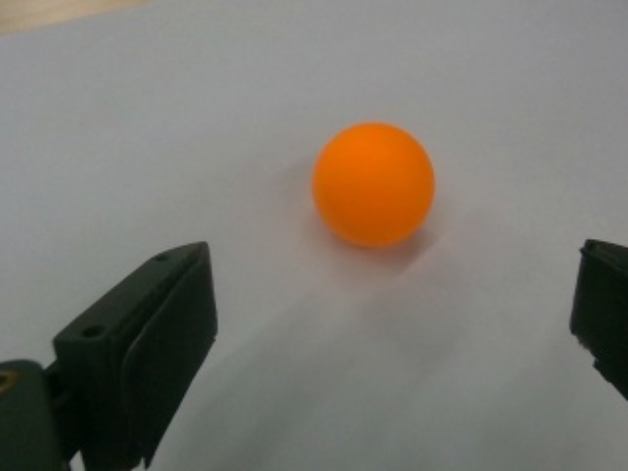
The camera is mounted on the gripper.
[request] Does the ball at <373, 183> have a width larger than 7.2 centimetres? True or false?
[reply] false
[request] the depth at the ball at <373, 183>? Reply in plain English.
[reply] Relative to the camera, the ball at <373, 183> sits at a depth of 12.5 centimetres.
